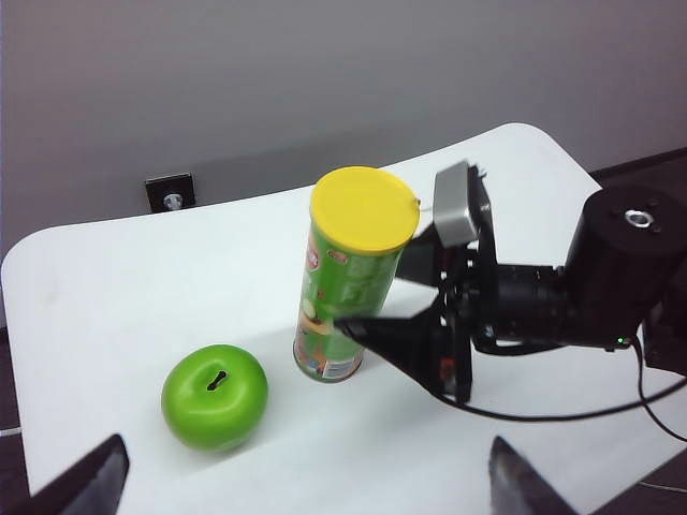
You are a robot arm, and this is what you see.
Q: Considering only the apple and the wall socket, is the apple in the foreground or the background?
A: the foreground
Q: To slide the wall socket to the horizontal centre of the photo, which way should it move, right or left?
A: right
